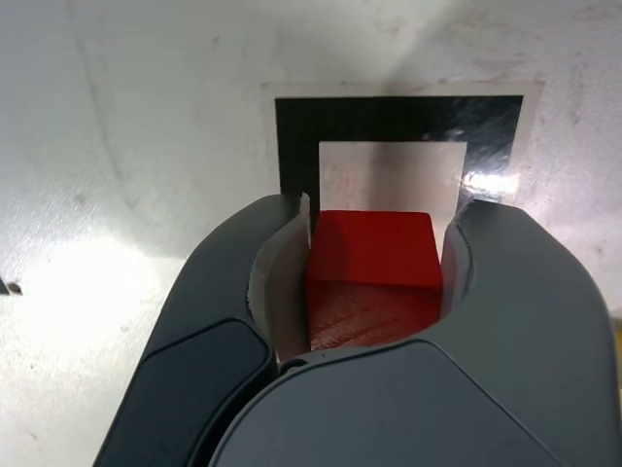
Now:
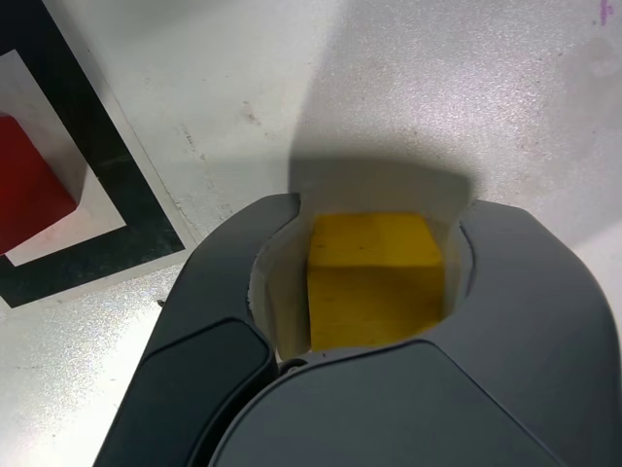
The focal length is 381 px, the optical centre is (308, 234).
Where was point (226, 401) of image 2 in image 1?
on the gripper
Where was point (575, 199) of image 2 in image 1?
out of view
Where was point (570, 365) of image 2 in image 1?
on the gripper
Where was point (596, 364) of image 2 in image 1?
on the gripper
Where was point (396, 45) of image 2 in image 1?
out of view
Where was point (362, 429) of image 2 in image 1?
on the gripper
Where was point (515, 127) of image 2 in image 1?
out of view
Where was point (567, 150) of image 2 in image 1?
out of view
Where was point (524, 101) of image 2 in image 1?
out of view
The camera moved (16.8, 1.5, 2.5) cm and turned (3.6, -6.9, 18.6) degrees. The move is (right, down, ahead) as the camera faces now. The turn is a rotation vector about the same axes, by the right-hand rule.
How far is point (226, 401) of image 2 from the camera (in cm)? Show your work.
Same point in image 1: it moves with the camera, so can't triangulate
Depth ~ 6.2 cm
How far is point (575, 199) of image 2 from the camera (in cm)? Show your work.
Same point in image 1: out of view, so can't triangulate
Depth ~ 13.4 cm
